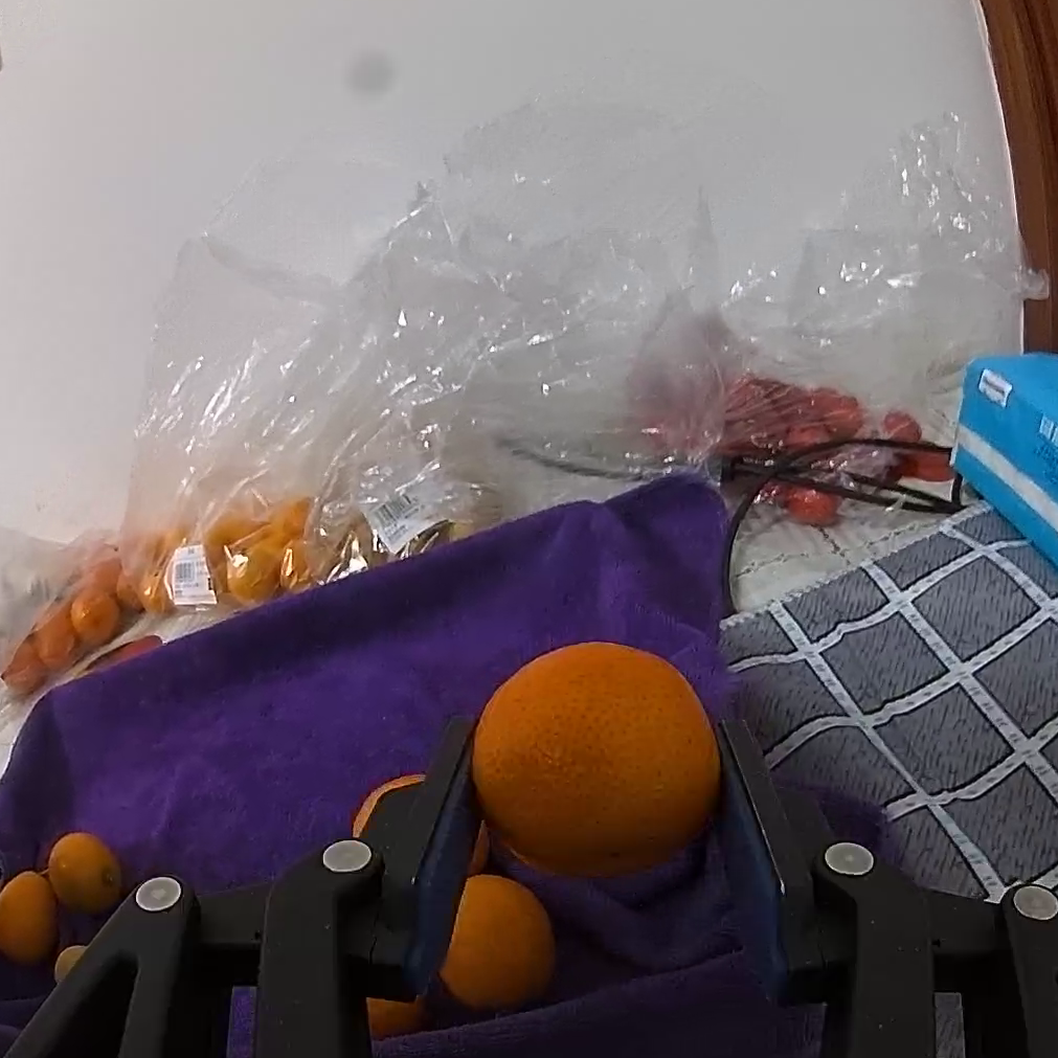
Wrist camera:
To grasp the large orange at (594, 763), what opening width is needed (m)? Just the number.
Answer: 0.040
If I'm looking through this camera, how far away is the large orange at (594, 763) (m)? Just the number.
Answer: 0.094
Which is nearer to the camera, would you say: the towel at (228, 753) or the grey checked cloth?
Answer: grey checked cloth
